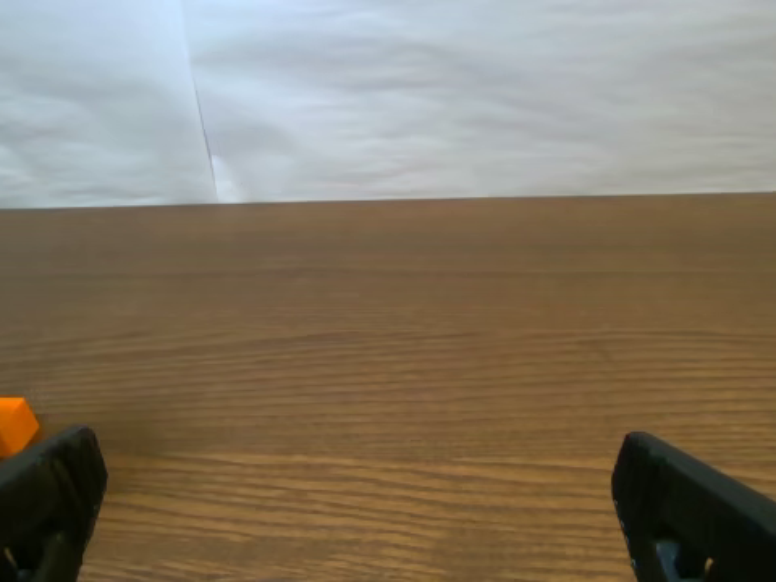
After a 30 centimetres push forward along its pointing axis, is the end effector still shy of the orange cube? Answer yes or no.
No

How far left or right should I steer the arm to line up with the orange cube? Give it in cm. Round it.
Left: 22 centimetres

